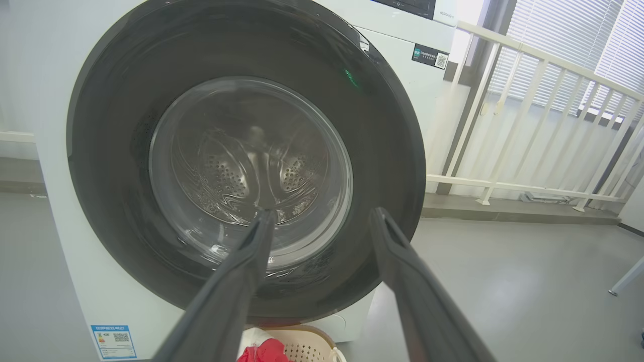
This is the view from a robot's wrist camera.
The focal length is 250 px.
Euclidean the point at column 469, row 133–the point at column 515, row 338 (metres) = 1.15
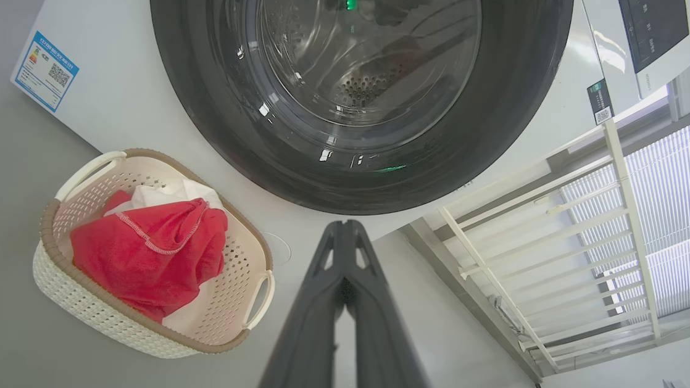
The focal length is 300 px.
Euclidean the point at column 265, row 234–the point at column 302, row 210 (metres) = 0.11
